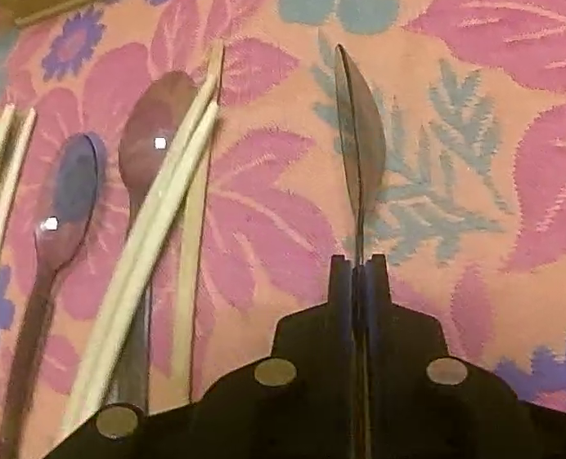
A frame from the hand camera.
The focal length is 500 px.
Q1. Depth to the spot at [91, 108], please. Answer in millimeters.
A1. 201 mm.

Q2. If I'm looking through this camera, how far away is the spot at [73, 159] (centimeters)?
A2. 19.6 cm.

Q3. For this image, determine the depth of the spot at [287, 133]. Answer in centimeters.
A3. 16.0 cm.

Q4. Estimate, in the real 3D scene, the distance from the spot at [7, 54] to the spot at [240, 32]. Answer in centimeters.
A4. 16.0 cm.

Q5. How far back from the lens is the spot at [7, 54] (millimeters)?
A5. 246 mm.

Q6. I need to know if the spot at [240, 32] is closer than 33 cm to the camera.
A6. Yep.

